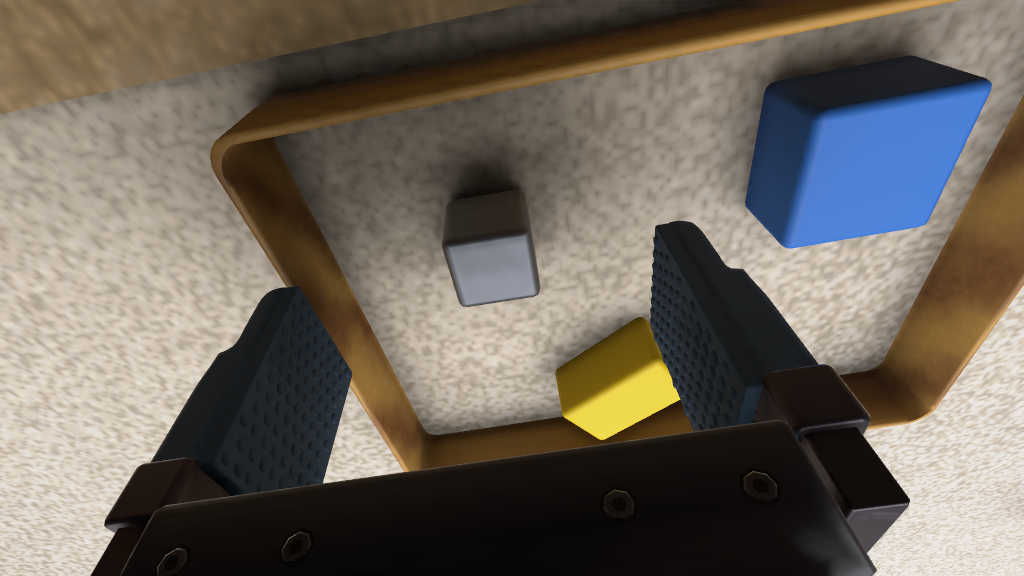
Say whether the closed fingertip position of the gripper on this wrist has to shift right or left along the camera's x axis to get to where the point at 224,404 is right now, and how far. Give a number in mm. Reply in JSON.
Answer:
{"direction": "left", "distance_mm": 51}

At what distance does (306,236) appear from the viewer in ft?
0.492

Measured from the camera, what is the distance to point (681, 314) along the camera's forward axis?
0.339 ft

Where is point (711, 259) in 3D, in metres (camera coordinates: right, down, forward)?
(0.045, -0.006, 0.101)

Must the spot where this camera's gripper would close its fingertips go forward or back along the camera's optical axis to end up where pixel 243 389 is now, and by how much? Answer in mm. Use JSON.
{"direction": "back", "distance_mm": 36}

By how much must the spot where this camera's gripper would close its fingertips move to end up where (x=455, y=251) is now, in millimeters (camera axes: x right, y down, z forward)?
(-10, -16, 5)

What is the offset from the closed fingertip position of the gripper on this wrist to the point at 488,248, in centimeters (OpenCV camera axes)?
(0.0, -1.7, 0.5)

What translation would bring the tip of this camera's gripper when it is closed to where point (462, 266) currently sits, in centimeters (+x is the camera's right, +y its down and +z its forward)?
(-0.8, -1.2, 0.9)

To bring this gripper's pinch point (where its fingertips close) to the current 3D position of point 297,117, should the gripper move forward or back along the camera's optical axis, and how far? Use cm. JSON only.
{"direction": "back", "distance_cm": 2.3}

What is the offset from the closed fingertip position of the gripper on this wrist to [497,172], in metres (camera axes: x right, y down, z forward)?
(0.003, -0.043, 0.018)

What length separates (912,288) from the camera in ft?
0.633

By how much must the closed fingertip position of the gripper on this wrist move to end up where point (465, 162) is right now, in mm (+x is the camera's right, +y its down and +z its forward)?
(-8, -46, 15)

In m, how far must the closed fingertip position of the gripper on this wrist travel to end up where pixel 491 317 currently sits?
0.059

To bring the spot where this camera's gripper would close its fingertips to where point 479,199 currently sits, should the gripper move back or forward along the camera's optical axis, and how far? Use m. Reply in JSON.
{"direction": "forward", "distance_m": 0.020}

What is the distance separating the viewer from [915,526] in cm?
35.6

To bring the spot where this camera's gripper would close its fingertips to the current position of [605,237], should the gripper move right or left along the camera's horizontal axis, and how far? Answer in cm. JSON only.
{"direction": "right", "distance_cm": 4.2}

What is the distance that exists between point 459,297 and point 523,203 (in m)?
0.037

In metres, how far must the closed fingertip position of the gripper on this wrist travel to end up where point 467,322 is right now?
0.061

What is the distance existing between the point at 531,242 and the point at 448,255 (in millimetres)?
26

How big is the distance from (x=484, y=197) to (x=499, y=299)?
0.035 m
